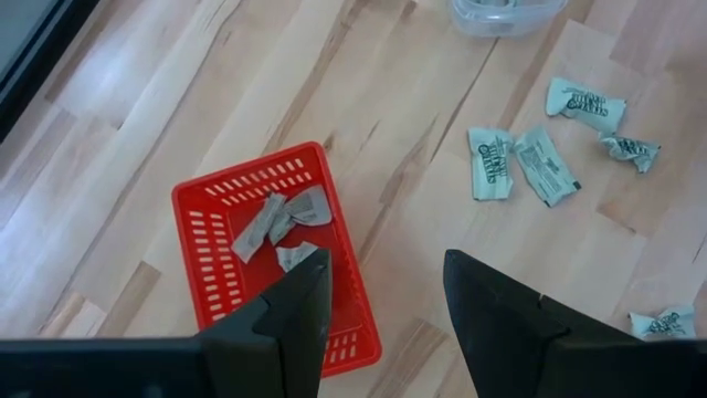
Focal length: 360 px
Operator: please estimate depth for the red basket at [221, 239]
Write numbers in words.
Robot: twenty-nine centimetres
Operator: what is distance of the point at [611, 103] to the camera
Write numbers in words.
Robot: twenty-nine centimetres
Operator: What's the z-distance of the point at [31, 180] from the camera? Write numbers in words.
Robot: thirty-three centimetres
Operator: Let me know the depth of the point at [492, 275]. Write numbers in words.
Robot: nine centimetres
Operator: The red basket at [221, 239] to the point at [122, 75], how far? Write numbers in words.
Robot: nineteen centimetres
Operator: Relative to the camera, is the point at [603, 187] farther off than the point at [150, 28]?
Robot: no
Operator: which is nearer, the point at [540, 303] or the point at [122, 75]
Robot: the point at [540, 303]
